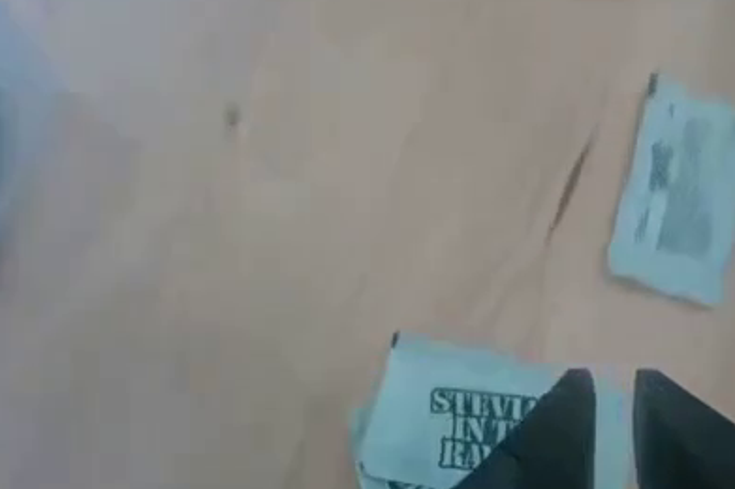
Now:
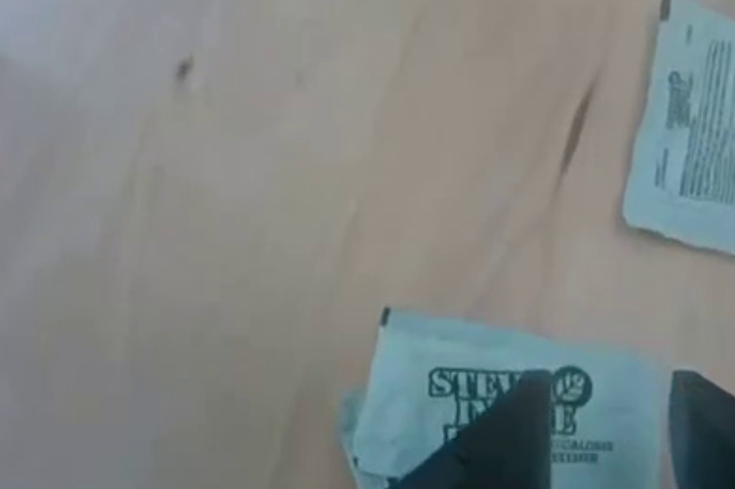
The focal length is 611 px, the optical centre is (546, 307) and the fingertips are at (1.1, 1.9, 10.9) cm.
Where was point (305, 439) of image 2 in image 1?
[317, 447]
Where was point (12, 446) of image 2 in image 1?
[56, 445]
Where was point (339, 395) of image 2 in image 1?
[347, 410]
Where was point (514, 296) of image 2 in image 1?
[508, 328]
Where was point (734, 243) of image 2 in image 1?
[703, 293]
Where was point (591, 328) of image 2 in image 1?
[574, 359]
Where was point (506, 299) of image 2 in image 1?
[501, 331]
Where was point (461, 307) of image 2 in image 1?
[461, 336]
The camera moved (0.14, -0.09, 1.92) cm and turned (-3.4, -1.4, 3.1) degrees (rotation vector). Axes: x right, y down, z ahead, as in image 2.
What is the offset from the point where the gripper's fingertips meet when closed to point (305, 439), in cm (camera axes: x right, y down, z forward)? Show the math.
Same point in image 1: (317, 447)
Lens distortion: small
With the camera's turn undone = (317, 447) rotated by (3.4, 1.4, -3.1) degrees = (343, 420)
Shift in x = 343 - 305 = 38 px
Pixels from centre = 343 - 546 = -203 px
Depth = (focal length * move right - pixels from centre * move ahead) / shift = (611 * 0.14 - (-203) * 1.92) / 38 = (85.54 - (-389.76)) / 38 = 475.3 / 38 = 12.5 cm
Right of the camera = (x - centre x) * depth / focal length = (305 - 546) * 12.5 / 611 = -4.9 cm
Down from the camera = (y - centre y) * depth / focal length = (439 - 307) * 12.5 / 611 = 2.7 cm
From the fingertips = (right, down, depth) - fingertips = (-4.9, 2.7, 12.5) - (1.1, 1.9, 10.9) = (-6.0, 0.8, 1.6) cm
Would the fingertips close on that exact spot? no
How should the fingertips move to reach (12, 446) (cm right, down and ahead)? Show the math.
Same point in image 1: (56, 445)
Lens distortion: small
With the camera's turn undone = (56, 445) rotated by (3.4, 1.4, -3.1) degrees = (93, 430)
Shift in x = 93 - 12 = 81 px
Pixels from centre = 93 - 546 = -453 px
Depth = (focal length * move right - pixels from centre * move ahead) / shift = (611 * 0.14 - (-453) * 1.92) / 81 = (85.54 - (-869.76)) / 81 = 955.3 / 81 = 11.8 cm
Right of the camera ≈ -10.5 cm
Down from the camera ≈ 2.7 cm
From the fingertips = (right, down, depth) - fingertips = (-10.5, 2.7, 11.8) - (1.1, 1.9, 10.9) = (-11.6, 0.8, 0.9) cm
Would the fingertips close on that exact spot? no
